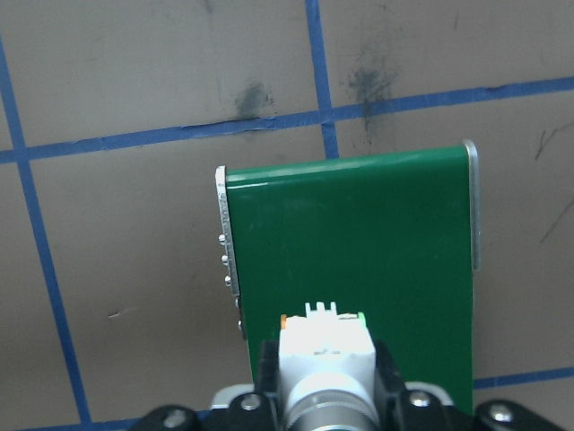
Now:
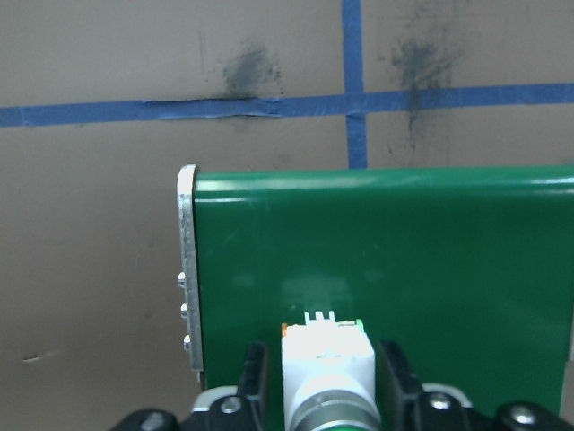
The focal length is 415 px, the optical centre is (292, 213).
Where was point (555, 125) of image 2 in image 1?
[468, 118]
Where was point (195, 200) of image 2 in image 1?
[227, 188]
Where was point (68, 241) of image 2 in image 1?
[136, 227]
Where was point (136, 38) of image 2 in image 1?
[174, 84]
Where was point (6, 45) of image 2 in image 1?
[86, 96]
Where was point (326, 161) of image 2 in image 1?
[310, 157]
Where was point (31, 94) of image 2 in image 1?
[105, 128]
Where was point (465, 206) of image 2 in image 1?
[394, 177]
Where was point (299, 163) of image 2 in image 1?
[291, 160]
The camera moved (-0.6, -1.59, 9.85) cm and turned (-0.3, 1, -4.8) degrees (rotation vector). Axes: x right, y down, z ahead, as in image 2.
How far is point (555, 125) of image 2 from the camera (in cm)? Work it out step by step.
Same point in image 1: (468, 118)
Lens distortion: small
Without the rotation = (468, 118) rotated by (0.3, -1, 4.8) degrees = (467, 131)
Parallax in x = 467 - 555 = -88 px
Pixels from centre = 467 - 292 = 175 px
Depth = (focal length · move right - pixels from centre · move ahead) / parallax = (415 · (-0.6) - 175 · 9.85) / (-88) = (-249 - 1723.75) / (-88) = -1972.75 / (-88) = 22.4 cm
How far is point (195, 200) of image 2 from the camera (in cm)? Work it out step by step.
Same point in image 1: (227, 188)
Lens distortion: small
Without the rotation = (227, 188) rotated by (0.3, -1, 4.8) degrees = (222, 180)
Parallax in x = 222 - 195 = 27 px
Pixels from centre = 222 - 292 = -70 px
Depth = (focal length · move right - pixels from centre · move ahead) / parallax = (415 · (-0.6) - (-70) · 9.85) / 27 = (-249 - (-689.5)) / 27 = 440.5 / 27 = 16.3 cm
